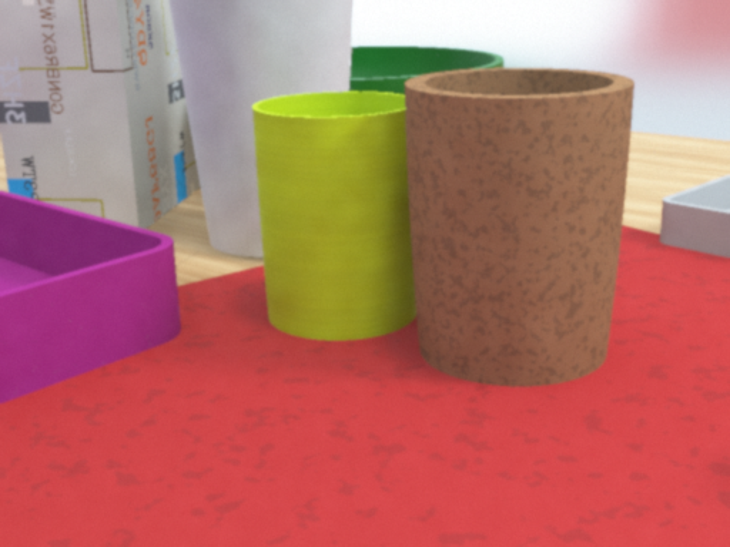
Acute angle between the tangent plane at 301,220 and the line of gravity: 1°
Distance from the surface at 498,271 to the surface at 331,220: 5.1 cm
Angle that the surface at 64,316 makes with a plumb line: 0°
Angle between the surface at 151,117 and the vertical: 0°
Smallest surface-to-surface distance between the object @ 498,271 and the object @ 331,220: 0.4 cm
